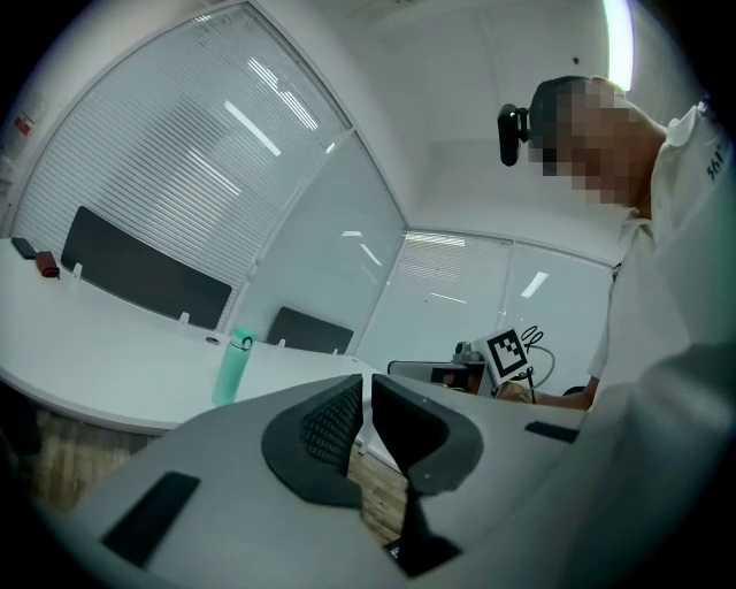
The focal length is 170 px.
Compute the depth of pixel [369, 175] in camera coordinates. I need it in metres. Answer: 1.31
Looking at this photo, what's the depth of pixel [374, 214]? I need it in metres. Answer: 1.48
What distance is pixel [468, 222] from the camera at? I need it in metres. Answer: 1.67
